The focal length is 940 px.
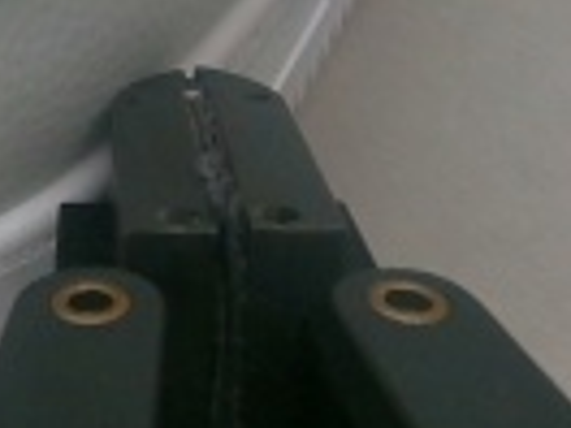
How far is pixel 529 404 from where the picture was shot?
66mm

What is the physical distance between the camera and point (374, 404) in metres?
0.067

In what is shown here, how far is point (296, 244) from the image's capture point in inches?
3.12

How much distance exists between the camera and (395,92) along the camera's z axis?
6.02 inches

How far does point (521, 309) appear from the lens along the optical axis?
12.8 centimetres

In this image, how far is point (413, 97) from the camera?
151 mm

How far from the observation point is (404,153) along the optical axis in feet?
0.473

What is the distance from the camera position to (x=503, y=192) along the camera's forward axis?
0.146m

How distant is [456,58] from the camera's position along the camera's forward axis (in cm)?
16.1

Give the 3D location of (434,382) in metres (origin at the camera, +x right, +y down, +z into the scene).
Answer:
(0.009, 0.011, 0.067)
